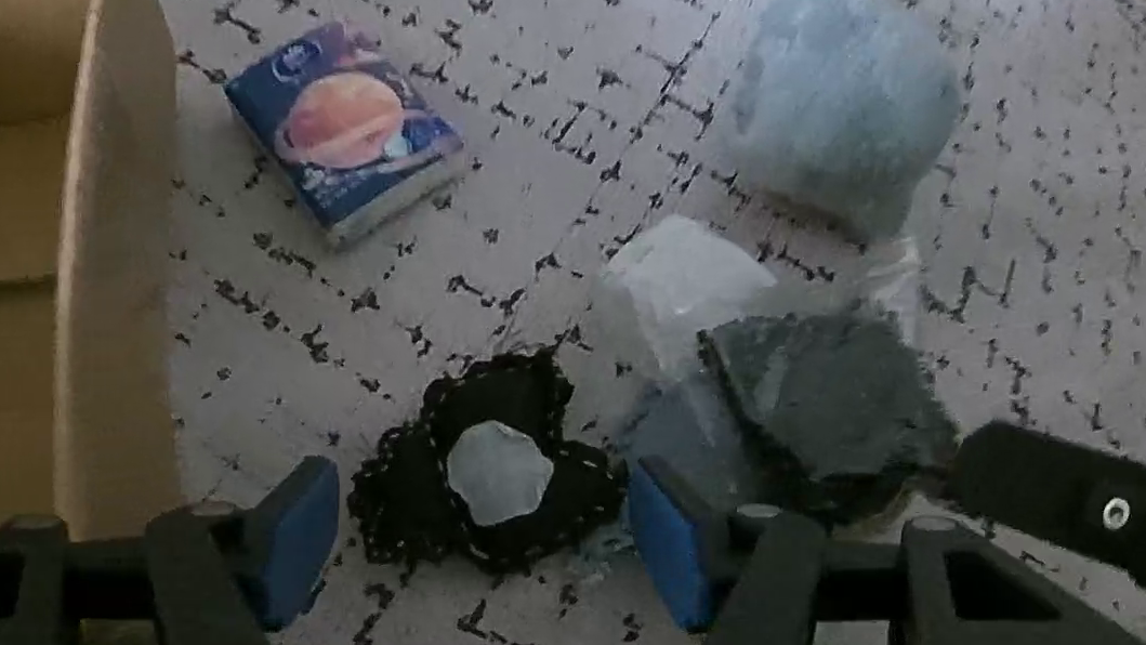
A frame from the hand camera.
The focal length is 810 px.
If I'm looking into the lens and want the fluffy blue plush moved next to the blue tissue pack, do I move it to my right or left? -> Right.
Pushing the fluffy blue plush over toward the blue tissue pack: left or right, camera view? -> Left.
